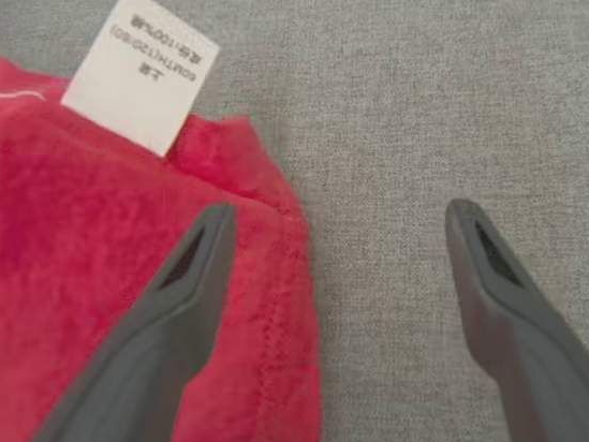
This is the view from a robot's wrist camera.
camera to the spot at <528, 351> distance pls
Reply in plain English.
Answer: The distance from the camera to the spot at <528, 351> is 0.072 m.
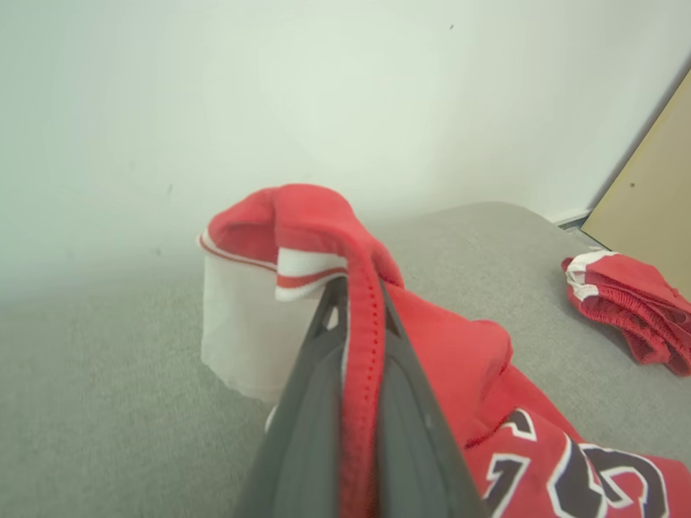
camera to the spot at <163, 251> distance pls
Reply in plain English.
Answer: The distance from the camera to the spot at <163, 251> is 0.467 m.
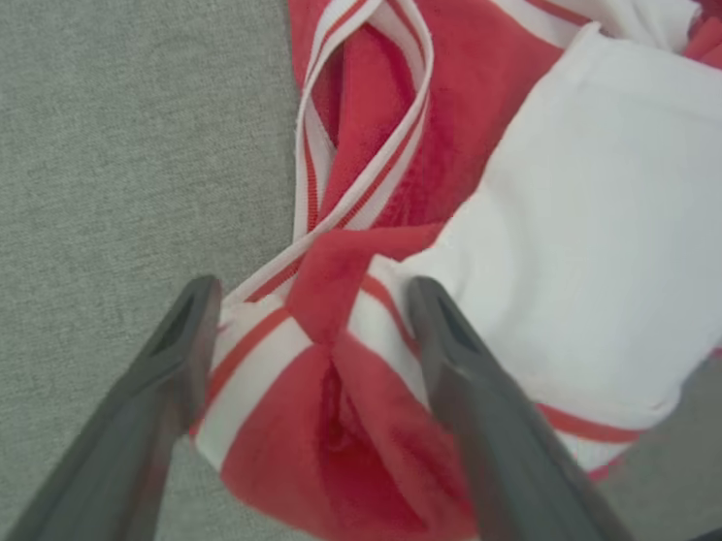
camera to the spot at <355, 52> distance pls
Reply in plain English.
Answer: The distance from the camera to the spot at <355, 52> is 0.153 m.
